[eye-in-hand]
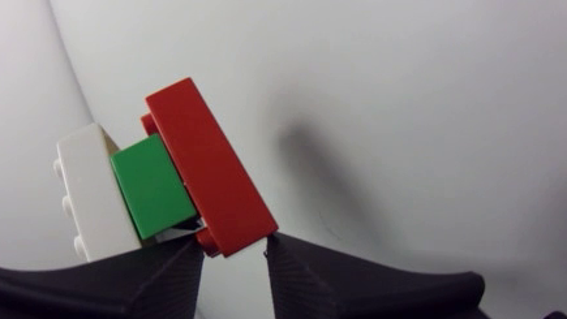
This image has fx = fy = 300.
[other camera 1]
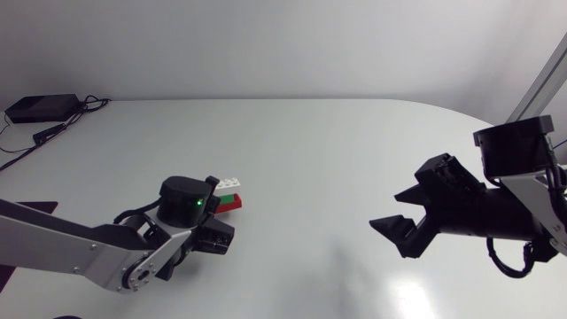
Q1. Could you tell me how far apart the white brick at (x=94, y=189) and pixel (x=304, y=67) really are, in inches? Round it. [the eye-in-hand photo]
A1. distance from the white brick at (x=94, y=189) to pixel (x=304, y=67) is roughly 4 inches

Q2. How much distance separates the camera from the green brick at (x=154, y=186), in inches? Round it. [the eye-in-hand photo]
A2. The depth of the green brick at (x=154, y=186) is 4 inches.

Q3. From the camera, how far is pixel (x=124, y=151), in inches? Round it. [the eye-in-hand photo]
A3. The range from the camera to pixel (x=124, y=151) is 4 inches.

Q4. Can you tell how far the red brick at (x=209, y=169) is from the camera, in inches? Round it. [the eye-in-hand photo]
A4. The range from the camera to the red brick at (x=209, y=169) is 4 inches.

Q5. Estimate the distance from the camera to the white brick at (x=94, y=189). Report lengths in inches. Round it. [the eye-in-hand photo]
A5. The white brick at (x=94, y=189) is at a depth of 3 inches.

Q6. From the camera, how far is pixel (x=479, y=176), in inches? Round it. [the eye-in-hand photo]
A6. The distance from the camera to pixel (x=479, y=176) is 3 inches.

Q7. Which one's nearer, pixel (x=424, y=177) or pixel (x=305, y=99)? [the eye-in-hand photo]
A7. Between pixel (x=424, y=177) and pixel (x=305, y=99), the one closer to the camera is pixel (x=424, y=177).

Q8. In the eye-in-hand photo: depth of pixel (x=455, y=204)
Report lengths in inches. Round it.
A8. From the lens, pixel (x=455, y=204) is about 4 inches away.

